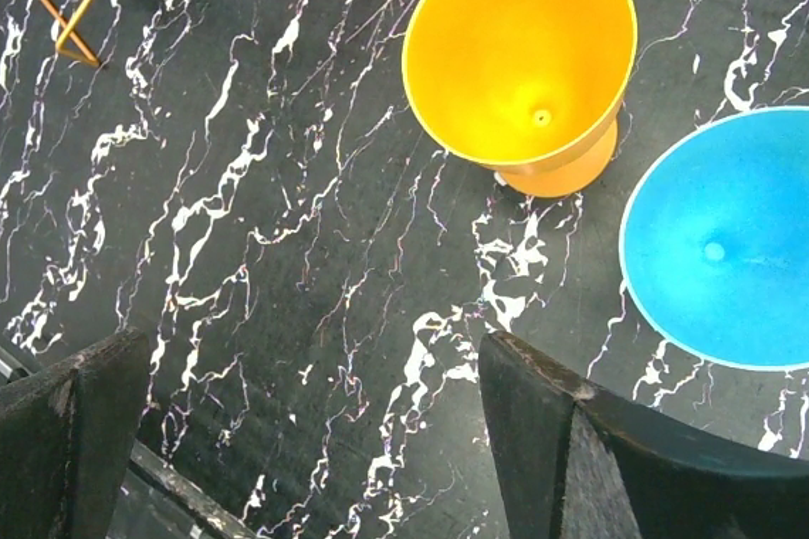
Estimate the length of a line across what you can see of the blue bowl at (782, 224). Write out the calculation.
Physical size ≈ 8.2 cm
Opposite edges: (781, 108), (781, 369)
Apparent size = 369 - 108 = 261 px
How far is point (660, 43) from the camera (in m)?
0.348
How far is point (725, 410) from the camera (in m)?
0.335
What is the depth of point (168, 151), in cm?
49.5
